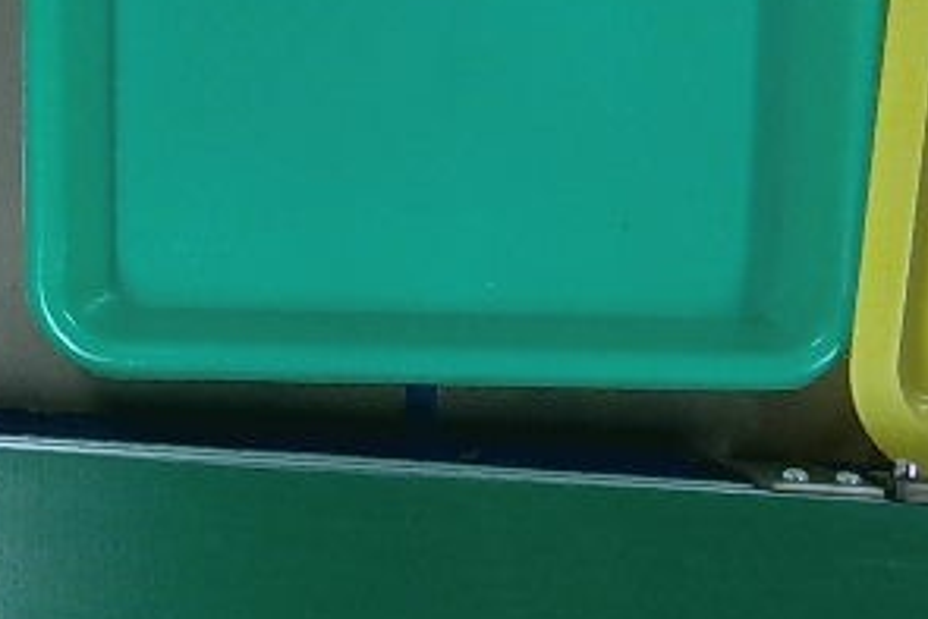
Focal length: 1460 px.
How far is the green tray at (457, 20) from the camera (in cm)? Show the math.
Real span ≈ 24.9 cm
Edges: (26, 47), (876, 47)
Span in the image = 876 - 26 = 850 px
Distance = focal length * real span / span in the image = 1460 * 24.9 / 850 = 42.8 cm
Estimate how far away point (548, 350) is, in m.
0.443
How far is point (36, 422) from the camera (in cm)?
45.5
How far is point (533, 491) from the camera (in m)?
0.399
